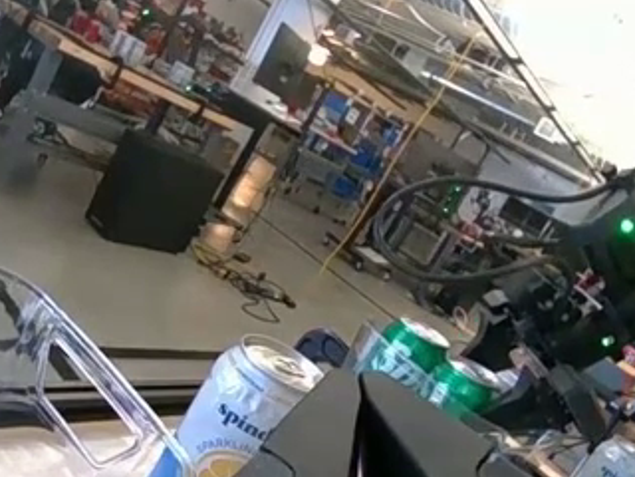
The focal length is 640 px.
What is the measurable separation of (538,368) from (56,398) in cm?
38.0

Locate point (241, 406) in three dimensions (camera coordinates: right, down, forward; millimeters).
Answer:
(-39, 87, 326)

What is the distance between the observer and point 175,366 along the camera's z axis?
2.638 meters

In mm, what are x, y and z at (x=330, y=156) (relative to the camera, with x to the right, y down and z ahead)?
(92, -594, 4783)

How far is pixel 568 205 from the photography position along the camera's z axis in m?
0.533

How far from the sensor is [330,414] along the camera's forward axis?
0.084 metres

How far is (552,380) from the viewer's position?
0.531 m

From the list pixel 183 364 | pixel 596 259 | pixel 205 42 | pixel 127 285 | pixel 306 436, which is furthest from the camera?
pixel 205 42

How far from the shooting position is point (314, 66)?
4.658 m

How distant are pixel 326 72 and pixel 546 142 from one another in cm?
165.8

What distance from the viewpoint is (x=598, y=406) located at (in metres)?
0.507

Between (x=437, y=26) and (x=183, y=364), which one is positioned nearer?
(x=183, y=364)

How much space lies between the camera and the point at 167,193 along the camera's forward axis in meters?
3.653

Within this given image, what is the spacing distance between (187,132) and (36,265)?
140.2 cm

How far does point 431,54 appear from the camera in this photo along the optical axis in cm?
469.5

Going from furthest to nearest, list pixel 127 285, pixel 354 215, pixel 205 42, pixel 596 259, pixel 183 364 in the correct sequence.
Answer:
pixel 354 215 > pixel 205 42 > pixel 127 285 > pixel 183 364 > pixel 596 259

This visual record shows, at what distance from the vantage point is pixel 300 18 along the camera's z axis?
4.574 metres

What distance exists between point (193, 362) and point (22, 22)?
81.90 inches

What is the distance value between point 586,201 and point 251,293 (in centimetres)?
351.9

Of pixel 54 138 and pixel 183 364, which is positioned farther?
pixel 54 138

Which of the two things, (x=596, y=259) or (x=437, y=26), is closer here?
(x=596, y=259)

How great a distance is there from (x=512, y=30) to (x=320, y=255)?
205.7 cm

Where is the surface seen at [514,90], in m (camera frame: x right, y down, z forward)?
(1.402, -1.042, 4.678)
